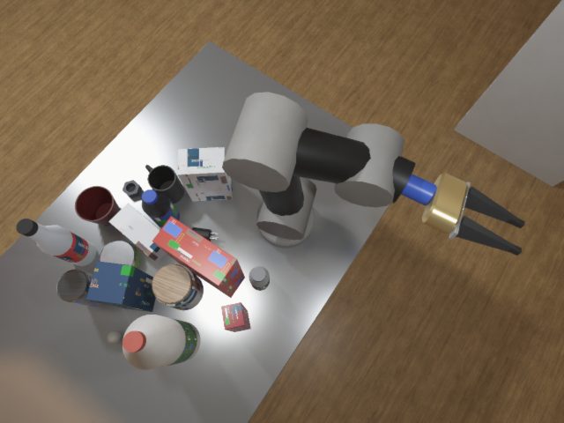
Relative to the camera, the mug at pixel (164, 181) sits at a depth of 3.2 ft.
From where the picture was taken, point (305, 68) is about 6.6 ft away.
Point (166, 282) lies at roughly 2.5 ft from the camera.
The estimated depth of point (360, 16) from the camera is 7.0 ft.
